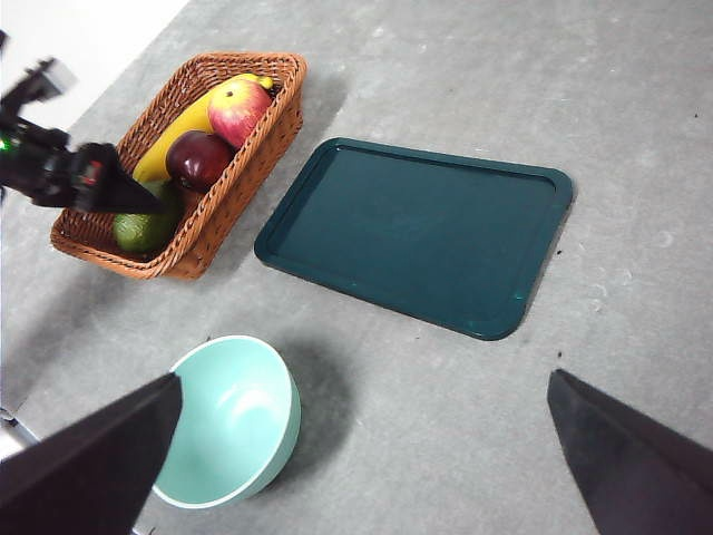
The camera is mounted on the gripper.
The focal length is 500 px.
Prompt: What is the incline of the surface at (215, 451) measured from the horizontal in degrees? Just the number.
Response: 35

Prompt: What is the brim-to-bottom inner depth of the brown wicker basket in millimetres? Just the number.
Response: 51

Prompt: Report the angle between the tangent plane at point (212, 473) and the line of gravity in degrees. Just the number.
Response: 38

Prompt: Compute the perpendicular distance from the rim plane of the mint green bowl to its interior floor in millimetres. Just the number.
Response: 54

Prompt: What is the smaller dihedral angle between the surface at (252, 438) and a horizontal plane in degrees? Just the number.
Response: 2

